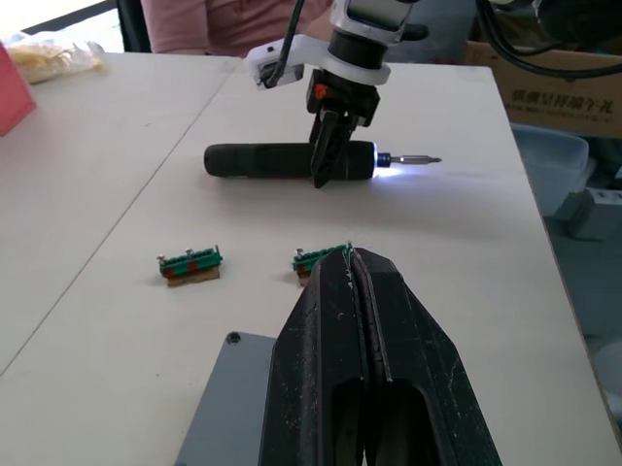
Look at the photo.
Could you estimate how far pixel [274, 67] is from the camera? Use cm. Number only. 32.9
Which is farther from the spot the photo was taken from, the lid @ [233, 339] or pixel [237, 278]? pixel [237, 278]
How far into the scene is pixel [569, 383], counting from the camera? Use cm. Number only. 24.4
How far is pixel [303, 316] from where the picture was taken? Use cm. Number only. 7.4
Compute the depth of pixel [356, 314] in camera coordinates. Use cm. Number only. 7.0
Order pixel [173, 29] and pixel [154, 300] by distance to the camera: which is closest? pixel [154, 300]
